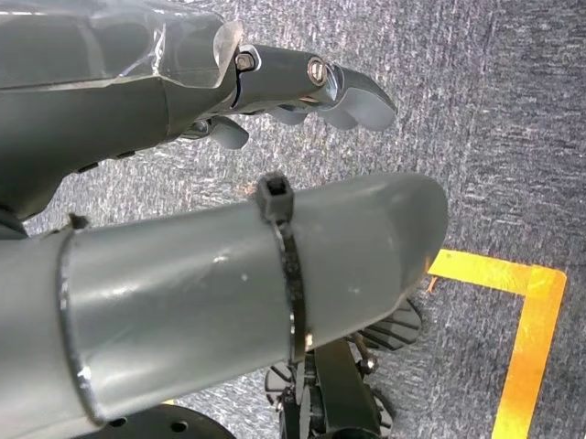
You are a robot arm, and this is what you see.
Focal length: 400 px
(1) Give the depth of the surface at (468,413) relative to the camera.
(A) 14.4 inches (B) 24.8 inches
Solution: B
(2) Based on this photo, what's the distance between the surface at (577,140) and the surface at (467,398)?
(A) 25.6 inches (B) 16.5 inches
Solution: B
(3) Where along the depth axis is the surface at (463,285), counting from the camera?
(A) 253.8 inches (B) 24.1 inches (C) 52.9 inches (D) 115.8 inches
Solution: B
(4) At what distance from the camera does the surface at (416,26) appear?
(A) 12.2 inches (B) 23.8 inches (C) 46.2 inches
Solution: B
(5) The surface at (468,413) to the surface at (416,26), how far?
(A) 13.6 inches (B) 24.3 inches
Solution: B
